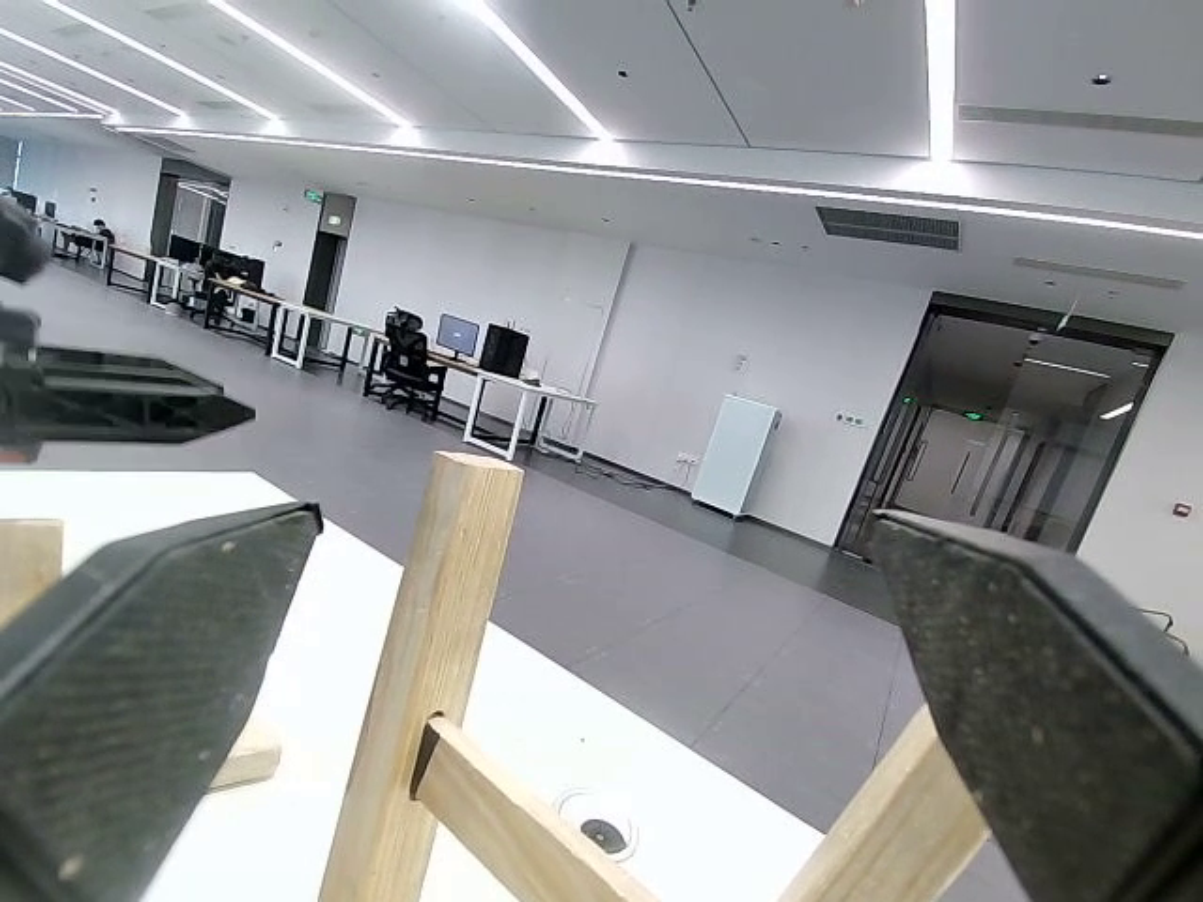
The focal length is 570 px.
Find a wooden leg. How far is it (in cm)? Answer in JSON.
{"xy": [457, 553], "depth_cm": 20.4}
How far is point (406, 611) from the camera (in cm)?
20.4
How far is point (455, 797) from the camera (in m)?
0.195
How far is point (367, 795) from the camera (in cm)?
20.1
